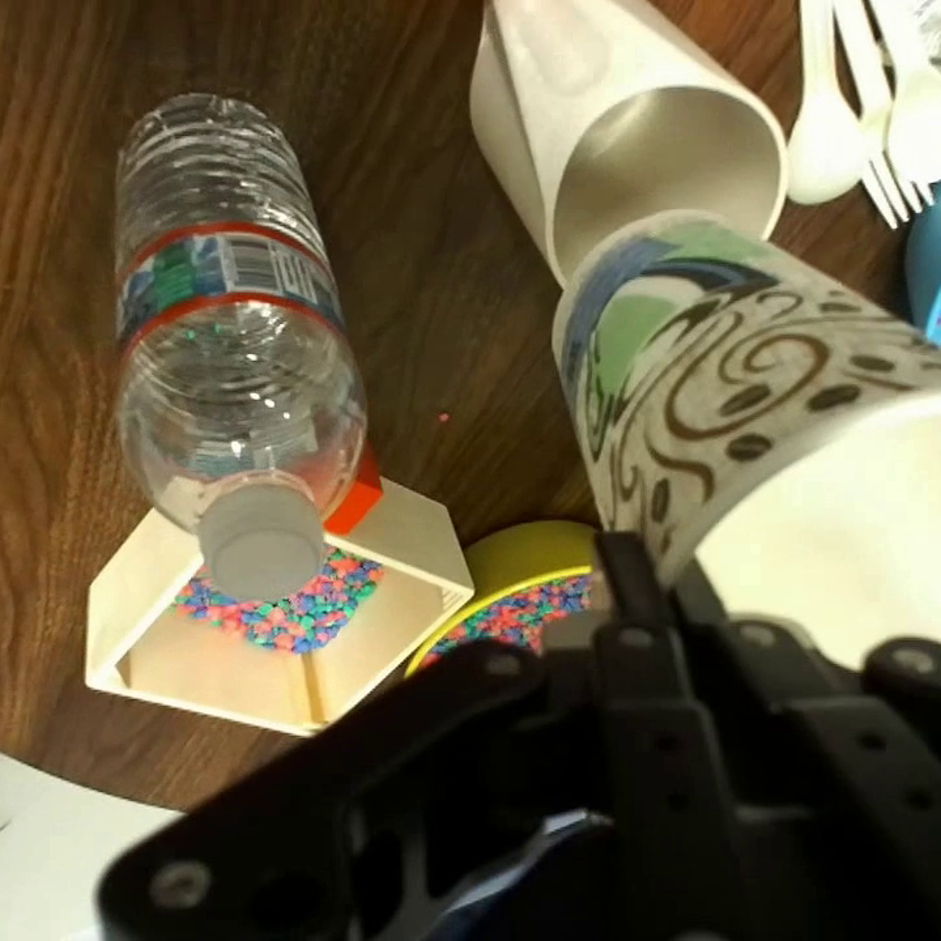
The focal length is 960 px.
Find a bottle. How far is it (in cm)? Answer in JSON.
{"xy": [238, 413], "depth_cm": 22.7}
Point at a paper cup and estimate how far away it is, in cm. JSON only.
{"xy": [894, 498], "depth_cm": 19.1}
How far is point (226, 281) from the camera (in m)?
0.245
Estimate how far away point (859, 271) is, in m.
0.473
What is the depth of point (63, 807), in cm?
117.2
